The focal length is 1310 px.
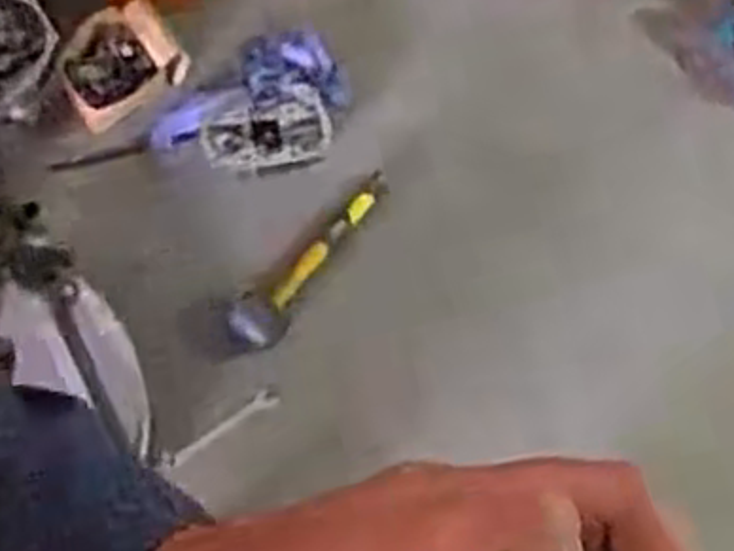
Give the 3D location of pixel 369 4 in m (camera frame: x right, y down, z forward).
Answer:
(0.000, -0.439, 2.109)

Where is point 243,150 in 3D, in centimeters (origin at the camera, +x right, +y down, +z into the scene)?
(-16.8, -16.6, 172.3)

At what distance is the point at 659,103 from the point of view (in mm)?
1943

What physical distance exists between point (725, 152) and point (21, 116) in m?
0.997

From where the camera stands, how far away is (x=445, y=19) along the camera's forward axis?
2103mm

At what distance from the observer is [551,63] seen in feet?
6.488

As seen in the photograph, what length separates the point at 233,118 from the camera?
1.730 meters

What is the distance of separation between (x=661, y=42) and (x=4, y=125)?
951 mm

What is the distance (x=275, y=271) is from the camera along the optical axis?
1.721 meters

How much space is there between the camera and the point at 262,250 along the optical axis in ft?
5.716

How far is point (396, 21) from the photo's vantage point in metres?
2.112

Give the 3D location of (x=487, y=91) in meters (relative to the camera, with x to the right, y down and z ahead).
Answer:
(0.175, -0.279, 1.992)

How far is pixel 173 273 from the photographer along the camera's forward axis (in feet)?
5.709

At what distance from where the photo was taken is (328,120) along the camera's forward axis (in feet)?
5.688
